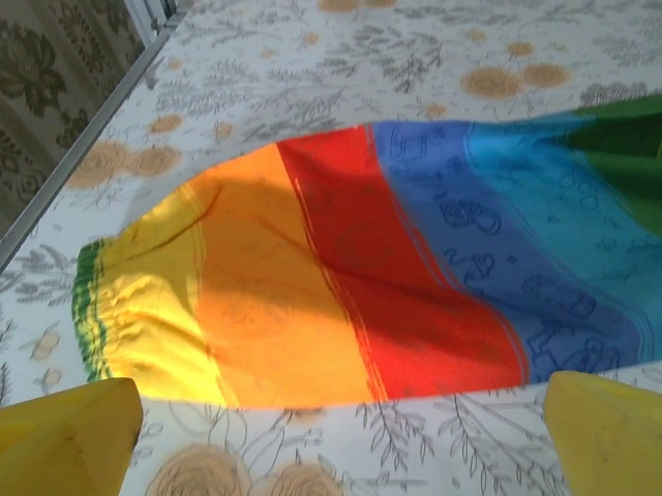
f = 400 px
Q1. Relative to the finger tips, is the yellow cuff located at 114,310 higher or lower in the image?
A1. higher

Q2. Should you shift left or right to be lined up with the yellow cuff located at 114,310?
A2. left

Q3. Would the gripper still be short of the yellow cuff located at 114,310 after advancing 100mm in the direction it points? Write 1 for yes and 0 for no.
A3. 0

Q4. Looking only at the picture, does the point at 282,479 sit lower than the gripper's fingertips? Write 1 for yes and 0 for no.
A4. 1

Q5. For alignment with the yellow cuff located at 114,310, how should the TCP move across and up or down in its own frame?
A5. 95mm to the left, then 25mm down

